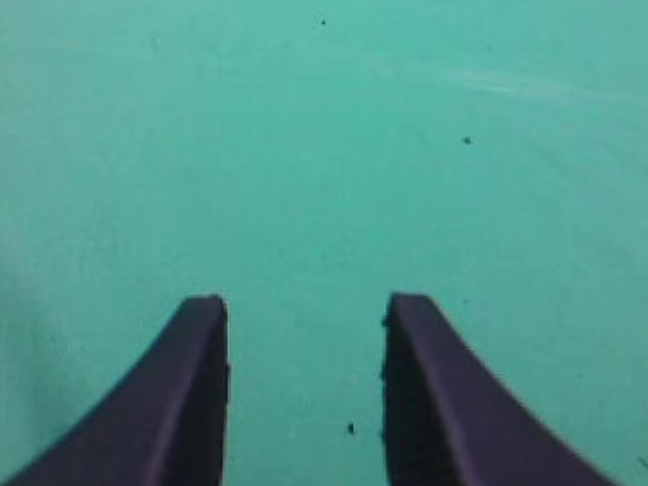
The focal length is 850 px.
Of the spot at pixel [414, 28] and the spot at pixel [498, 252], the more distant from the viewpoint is the spot at pixel [414, 28].
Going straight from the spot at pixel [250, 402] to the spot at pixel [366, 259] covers 7.1cm.
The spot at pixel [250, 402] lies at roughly 26.4cm from the camera.
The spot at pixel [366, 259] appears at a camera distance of 30.8cm.
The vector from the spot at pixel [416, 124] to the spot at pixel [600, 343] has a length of 12.0cm.
